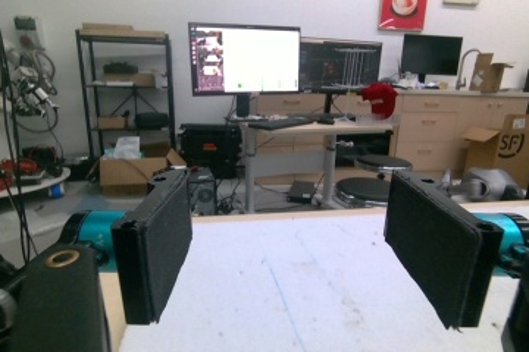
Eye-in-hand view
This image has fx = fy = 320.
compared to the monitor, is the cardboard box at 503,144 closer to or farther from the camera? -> farther
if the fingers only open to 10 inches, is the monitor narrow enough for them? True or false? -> false
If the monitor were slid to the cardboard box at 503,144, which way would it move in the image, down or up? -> down
